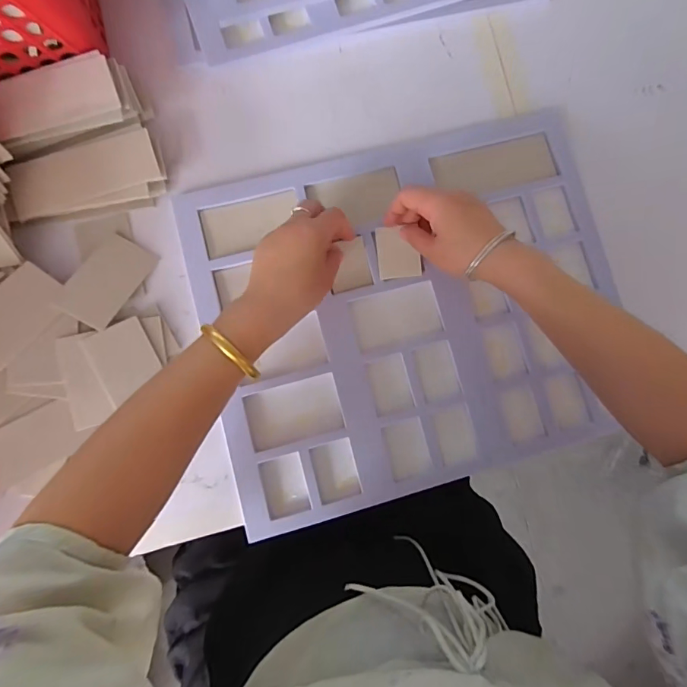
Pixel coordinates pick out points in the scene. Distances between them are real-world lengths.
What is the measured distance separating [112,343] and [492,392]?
0.377 m

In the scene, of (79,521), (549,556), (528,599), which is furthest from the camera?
(549,556)

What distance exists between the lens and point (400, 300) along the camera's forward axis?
44.9 centimetres

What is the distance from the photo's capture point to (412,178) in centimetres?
45.3

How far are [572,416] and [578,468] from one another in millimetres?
810

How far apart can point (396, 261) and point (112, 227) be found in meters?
0.290

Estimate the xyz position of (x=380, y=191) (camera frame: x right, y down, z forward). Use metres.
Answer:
(0.042, -0.165, 0.455)

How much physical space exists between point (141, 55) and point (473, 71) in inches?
14.16

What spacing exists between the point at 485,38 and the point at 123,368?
528 millimetres

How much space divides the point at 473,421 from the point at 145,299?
1.156 ft

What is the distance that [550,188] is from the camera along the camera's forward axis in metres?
0.444

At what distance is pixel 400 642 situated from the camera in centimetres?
37.9

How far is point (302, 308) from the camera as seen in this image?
14.62 inches

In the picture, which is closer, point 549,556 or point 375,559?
point 375,559

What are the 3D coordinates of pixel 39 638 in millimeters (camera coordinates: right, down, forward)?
(-148, 144, 251)

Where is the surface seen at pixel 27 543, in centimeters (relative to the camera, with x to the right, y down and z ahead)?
(-17.3, 10.9, 27.7)

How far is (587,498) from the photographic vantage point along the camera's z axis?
3.593ft

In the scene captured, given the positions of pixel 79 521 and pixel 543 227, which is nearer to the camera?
pixel 79 521

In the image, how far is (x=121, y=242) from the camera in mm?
463

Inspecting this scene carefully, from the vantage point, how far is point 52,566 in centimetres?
27.3

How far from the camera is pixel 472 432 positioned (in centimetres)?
44.0

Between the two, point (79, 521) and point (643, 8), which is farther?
point (643, 8)

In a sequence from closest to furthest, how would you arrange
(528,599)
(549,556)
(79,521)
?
1. (79,521)
2. (528,599)
3. (549,556)
